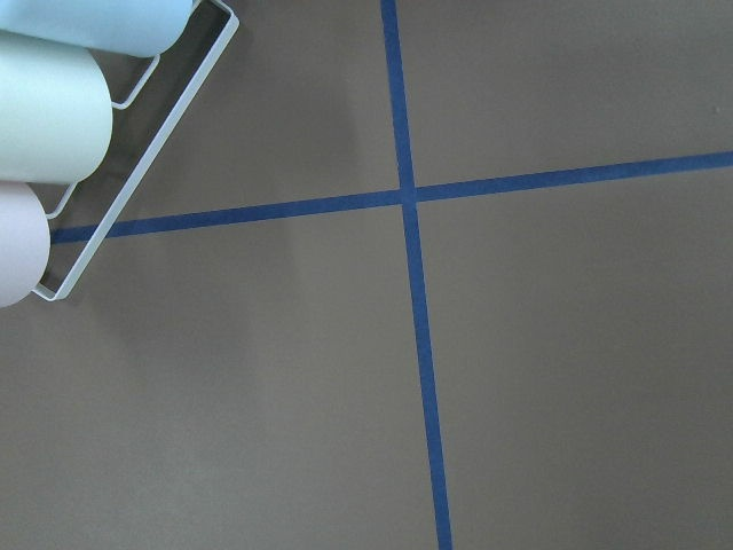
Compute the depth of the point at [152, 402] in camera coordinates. Approximately 0.37 m.
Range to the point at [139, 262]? The depth is 0.37 m.
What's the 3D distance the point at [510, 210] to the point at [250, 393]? Close to 0.22 m.
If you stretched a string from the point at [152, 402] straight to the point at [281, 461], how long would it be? The distance is about 0.10 m.
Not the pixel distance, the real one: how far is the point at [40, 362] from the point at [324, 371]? 0.20 m or so.
